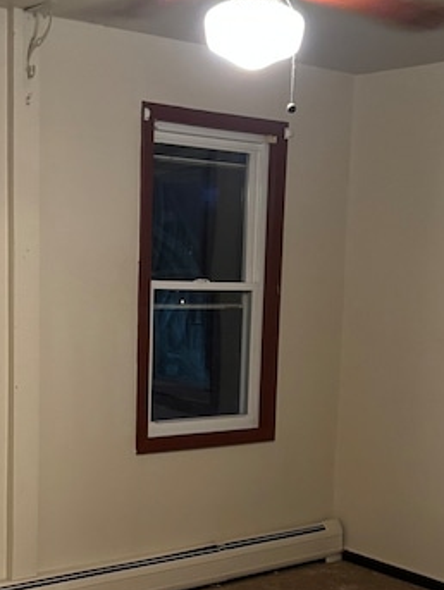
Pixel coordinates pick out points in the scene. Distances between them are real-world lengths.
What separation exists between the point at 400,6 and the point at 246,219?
5.05ft

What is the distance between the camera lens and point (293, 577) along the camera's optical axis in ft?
17.5

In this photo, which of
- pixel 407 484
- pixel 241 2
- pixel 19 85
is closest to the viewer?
pixel 241 2

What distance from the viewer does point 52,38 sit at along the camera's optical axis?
462 cm

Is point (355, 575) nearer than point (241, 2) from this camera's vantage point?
No

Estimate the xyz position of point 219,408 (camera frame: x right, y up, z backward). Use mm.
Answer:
(-13, -573, -5446)

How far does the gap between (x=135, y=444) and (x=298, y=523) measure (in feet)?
3.76

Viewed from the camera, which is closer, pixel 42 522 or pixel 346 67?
pixel 42 522

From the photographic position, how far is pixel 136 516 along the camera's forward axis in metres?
4.97

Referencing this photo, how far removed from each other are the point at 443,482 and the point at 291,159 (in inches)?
68.8

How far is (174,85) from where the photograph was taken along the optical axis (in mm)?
5020

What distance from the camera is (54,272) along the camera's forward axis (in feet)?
15.3

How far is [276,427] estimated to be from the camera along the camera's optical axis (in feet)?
17.9

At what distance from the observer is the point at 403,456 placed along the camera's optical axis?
17.7 feet

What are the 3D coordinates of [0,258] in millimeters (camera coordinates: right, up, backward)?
(-908, 143, -4509)

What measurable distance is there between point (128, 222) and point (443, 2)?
1629mm

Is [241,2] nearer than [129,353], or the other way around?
[241,2]

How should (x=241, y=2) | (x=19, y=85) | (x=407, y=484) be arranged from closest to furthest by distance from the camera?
(x=241, y=2), (x=19, y=85), (x=407, y=484)

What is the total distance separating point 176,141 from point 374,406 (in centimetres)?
167

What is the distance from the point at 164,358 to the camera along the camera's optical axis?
5.21m

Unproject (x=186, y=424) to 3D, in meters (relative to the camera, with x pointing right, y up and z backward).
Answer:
(-0.17, -0.62, -5.19)

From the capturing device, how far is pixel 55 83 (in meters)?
4.63

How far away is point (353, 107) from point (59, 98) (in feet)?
5.61
